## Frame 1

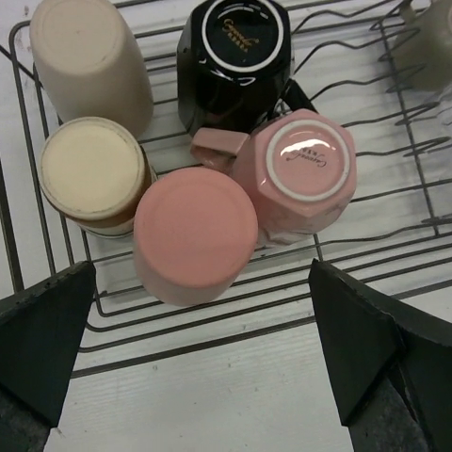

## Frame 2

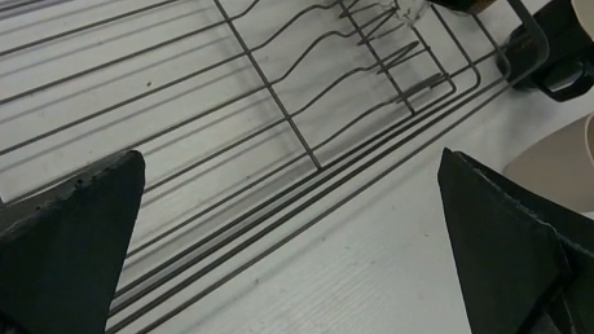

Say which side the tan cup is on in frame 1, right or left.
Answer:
Left.
